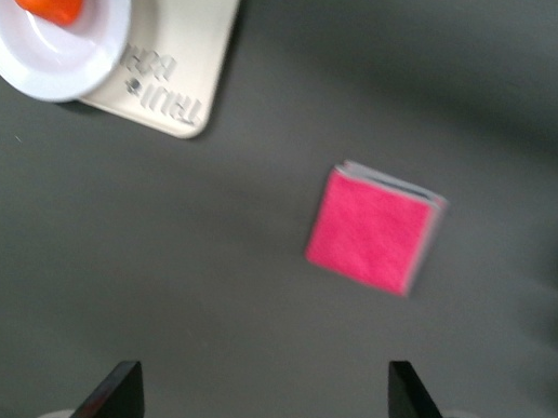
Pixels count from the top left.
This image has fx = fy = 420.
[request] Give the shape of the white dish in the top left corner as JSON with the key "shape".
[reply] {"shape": "round"}
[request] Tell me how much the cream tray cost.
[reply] Can't tell from the photo.
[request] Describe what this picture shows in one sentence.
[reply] A bright pink, square item lies on a dark grey surface, with part of a white round dish holding something orange and a cream tray with raised lettering at the top left, and two dark gripper fingers at the bottom edge.
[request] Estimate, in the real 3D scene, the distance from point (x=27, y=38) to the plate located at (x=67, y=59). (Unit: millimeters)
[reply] 66 millimetres.
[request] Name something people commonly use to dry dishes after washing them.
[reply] A tea towel.
